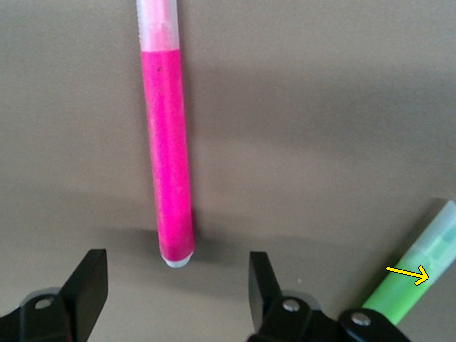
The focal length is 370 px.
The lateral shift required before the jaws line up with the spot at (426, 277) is 11 cm right.
